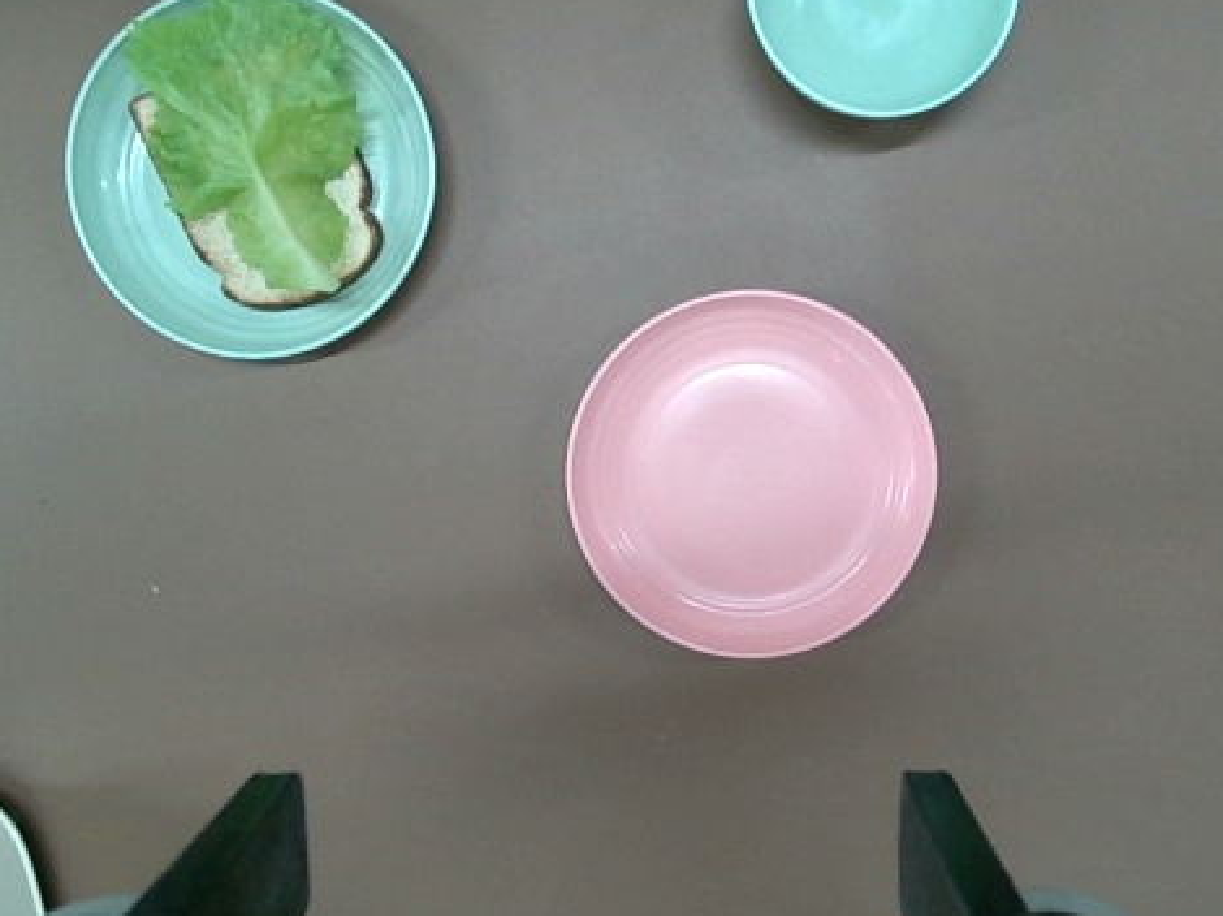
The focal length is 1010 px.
[INFO] the pink plate at column 750, row 443 width: 19.8cm
[INFO] estimated 3D distance, the pink plate at column 750, row 443 to the light blue plate at column 144, row 258: 34.7cm
